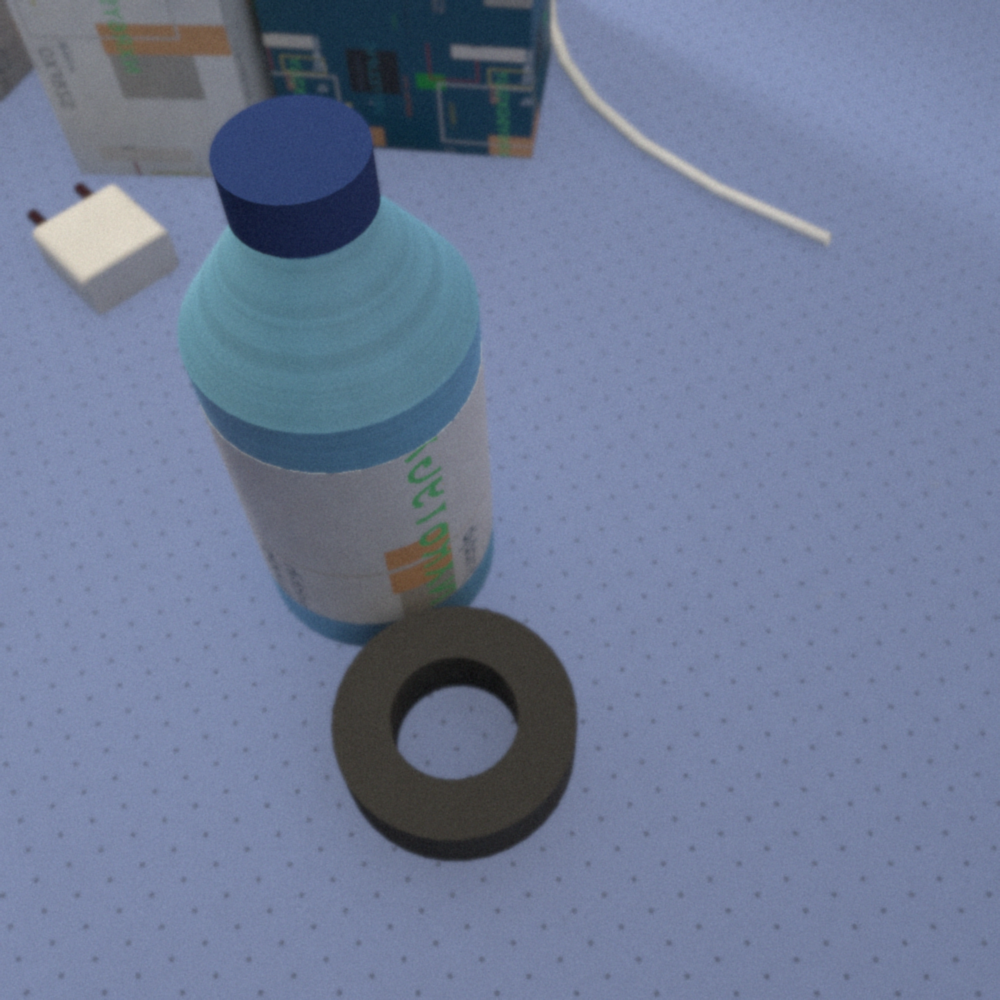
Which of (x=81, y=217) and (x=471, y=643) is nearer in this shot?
(x=471, y=643)

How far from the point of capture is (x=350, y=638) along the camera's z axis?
30.8 centimetres

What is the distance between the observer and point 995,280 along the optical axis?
1.237ft

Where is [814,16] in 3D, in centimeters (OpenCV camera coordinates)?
(12.8, -19.6, 45.6)

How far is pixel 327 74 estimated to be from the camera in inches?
15.55

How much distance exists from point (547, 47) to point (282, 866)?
312mm

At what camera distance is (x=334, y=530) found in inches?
10.15

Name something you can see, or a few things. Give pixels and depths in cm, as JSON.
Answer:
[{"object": "bottle", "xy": [340, 375], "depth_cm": 22.2}]

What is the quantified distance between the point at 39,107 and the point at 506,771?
1.083 ft

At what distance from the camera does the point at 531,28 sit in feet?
1.211

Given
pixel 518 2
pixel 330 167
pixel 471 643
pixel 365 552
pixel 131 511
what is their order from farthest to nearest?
pixel 518 2 → pixel 131 511 → pixel 471 643 → pixel 365 552 → pixel 330 167

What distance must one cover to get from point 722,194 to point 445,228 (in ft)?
0.324

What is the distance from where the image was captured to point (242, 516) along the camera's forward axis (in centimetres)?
33.5

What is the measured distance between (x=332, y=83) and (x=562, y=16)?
0.117 metres

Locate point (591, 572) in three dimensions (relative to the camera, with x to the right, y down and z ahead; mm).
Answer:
(26, 21, 322)

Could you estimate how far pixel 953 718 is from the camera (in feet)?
0.969

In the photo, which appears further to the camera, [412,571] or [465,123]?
[465,123]

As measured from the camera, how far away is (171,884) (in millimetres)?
278
